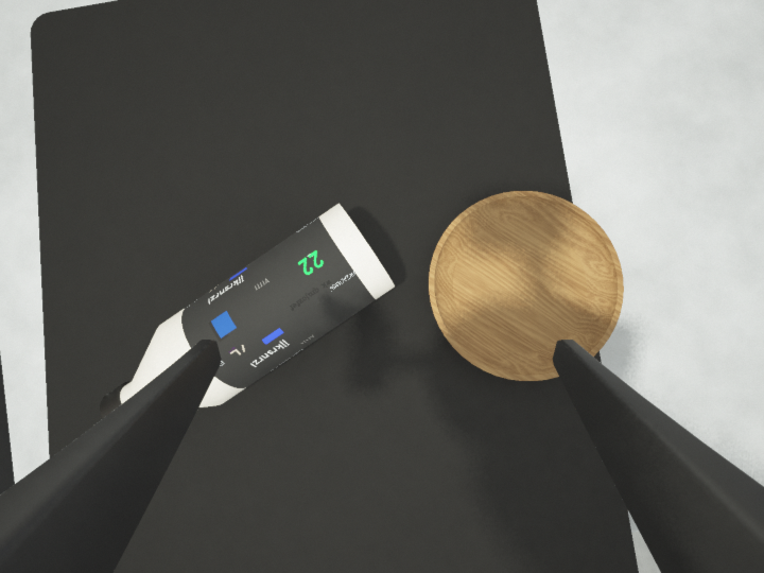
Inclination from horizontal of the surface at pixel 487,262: 0 degrees
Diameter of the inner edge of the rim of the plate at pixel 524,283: 12.2 cm
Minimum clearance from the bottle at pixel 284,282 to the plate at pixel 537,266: 2.5 cm
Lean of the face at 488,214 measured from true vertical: 56 degrees
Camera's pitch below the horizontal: 84 degrees
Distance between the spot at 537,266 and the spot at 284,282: 17.5 cm
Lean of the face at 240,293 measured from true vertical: 68 degrees
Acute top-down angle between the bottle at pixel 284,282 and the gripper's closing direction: 34 degrees
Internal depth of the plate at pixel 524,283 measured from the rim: 1.2 cm
